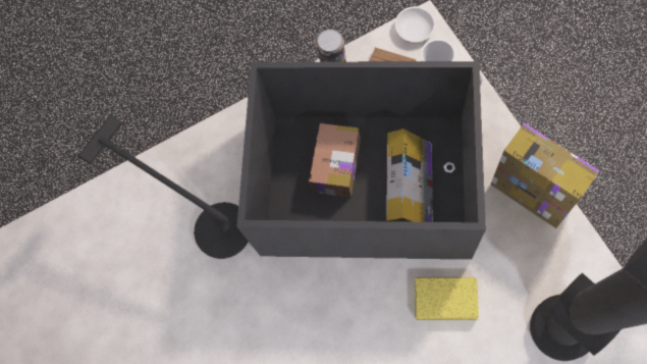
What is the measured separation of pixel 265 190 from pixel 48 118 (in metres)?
1.264

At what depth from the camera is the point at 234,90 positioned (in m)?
2.324

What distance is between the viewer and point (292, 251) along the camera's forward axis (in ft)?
4.408

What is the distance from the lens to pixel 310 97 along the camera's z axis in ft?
4.543

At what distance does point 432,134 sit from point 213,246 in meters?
0.480

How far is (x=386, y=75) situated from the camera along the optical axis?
128.5 cm

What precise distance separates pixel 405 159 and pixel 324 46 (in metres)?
0.266

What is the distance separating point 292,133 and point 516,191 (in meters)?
0.453

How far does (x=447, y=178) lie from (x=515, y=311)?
0.278m

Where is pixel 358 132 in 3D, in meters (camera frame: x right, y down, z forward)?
(0.066, -0.095, 1.382)

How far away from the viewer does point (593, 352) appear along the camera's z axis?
1099 millimetres

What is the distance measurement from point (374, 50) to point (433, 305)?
535 mm

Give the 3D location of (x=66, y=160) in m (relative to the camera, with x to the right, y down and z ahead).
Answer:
(-0.804, -0.068, 2.299)

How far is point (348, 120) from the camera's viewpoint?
1464 millimetres

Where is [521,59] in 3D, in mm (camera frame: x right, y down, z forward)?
(625, -386, 2268)

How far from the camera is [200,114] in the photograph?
2.308 meters

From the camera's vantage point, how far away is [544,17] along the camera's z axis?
2307 millimetres

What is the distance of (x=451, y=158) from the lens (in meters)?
1.419
